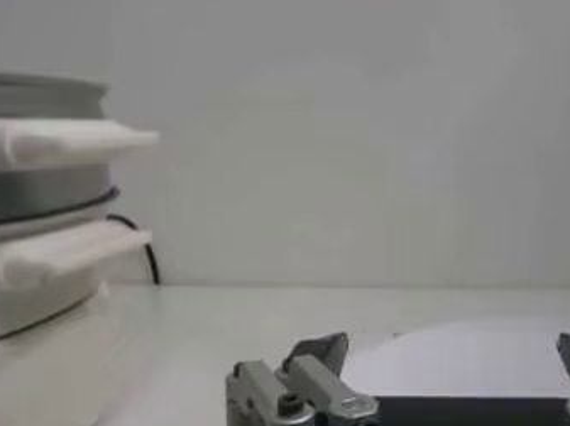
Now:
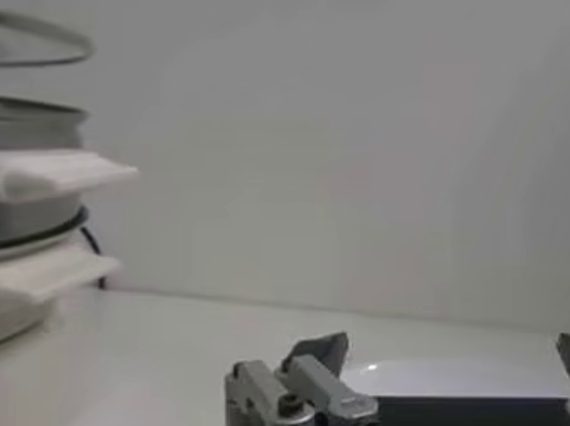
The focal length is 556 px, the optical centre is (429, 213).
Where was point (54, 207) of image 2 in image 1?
[78, 180]
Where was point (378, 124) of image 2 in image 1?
[413, 84]
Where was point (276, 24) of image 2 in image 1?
out of view
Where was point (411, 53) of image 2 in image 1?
[440, 4]
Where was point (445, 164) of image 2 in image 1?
[489, 119]
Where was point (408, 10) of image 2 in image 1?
out of view
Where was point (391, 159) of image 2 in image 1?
[432, 120]
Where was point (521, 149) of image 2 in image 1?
out of view
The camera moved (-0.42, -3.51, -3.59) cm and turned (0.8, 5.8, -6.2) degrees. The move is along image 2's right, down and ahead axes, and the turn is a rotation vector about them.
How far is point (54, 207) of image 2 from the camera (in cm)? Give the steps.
Same point in image 1: (78, 180)
Lens distortion: small
Without the rotation = (78, 180) rotated by (-0.8, -5.8, 6.2) degrees = (0, 142)
Shift in y = 142 - 207 = -65 px
Pixels from centre = 142 - 213 = -71 px
Depth = (focal length · move down - pixels from centre · move ahead) / shift = (556 · (-3.51) - (-71) · (-3.59)) / (-65) = (-1951.56 - 254.89) / (-65) = -2206.45 / (-65) = 33.9 cm
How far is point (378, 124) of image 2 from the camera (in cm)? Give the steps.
Same point in image 1: (413, 84)
Lens distortion: small
Without the rotation = (413, 84) rotated by (-0.8, -5.8, 6.2) degrees = (370, 87)
Shift in y = 87 - 124 = -37 px
Pixels from centre = 87 - 213 = -126 px
Depth = (focal length · move down - pixels from centre · move ahead) / shift = (556 · (-3.51) - (-126) · (-3.59)) / (-37) = (-1951.56 - 452.34) / (-37) = -2403.9 / (-37) = 65.0 cm
